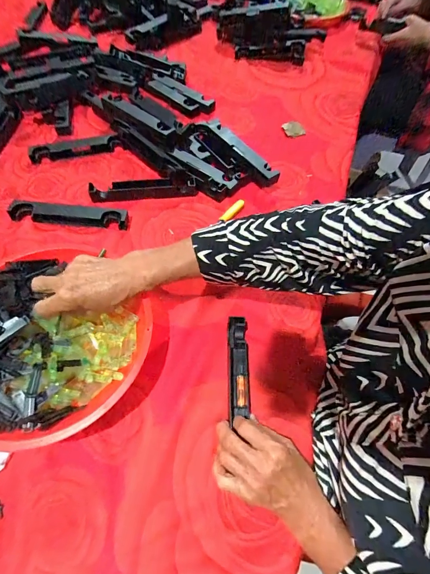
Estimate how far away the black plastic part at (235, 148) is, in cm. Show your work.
Edge pixels: (198, 123), (270, 185)
Actual size ~ 19.6 cm
Size in the image = sqrt((270 - 198)**2 + (185 - 123)**2) = 95 px
Focal length ~ 300 px
Distance from the camera = focal length * actual size / size in the image = 300 * 19.6 / 95 = 61.9 cm
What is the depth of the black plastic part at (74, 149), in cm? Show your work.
Edge pixels: (28, 155), (119, 141)
Actual size ~ 19.1 cm
Size in the image = sqrt((119 - 28)**2 + (155 - 141)**2) = 92 px
Distance from the camera = focal length * actual size / size in the image = 300 * 19.1 / 92 = 62.3 cm
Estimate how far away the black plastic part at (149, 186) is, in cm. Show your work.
Edge pixels: (88, 191), (195, 182)
Actual size ~ 20.0 cm
Size in the image = sqrt((195 - 88)**2 + (191 - 182)**2) = 107 px
Distance from the camera = focal length * actual size / size in the image = 300 * 20.0 / 107 = 56.1 cm
